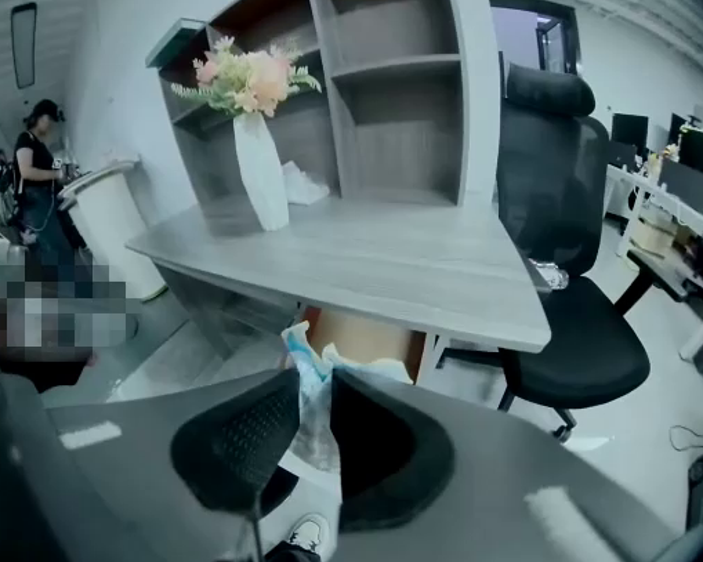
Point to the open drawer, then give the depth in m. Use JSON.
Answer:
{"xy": [368, 332], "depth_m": 0.334}

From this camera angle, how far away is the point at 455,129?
0.397 meters

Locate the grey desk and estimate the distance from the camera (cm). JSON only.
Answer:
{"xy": [405, 267], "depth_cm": 25.3}

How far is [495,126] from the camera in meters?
0.361

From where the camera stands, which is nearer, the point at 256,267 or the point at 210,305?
the point at 256,267

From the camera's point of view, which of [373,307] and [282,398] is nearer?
[282,398]

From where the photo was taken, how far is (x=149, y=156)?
0.756m

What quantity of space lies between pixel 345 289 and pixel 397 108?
0.470 m

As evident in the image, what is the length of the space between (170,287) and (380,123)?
877 millimetres

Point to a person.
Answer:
(40, 184)

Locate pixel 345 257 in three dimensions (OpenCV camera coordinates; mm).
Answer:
(-7, -32, 282)

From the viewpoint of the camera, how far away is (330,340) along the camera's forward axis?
342mm

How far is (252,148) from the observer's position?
276mm

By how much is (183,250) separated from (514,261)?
1.957ft

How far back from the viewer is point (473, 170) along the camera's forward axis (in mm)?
440

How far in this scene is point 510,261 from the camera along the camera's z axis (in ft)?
0.801

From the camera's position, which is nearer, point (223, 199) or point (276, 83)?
point (276, 83)

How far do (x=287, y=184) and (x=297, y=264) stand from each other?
1.001 feet

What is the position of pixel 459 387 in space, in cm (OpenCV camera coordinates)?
(45.8, 44.2, 80.1)

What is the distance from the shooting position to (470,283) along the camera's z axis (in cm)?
22.0
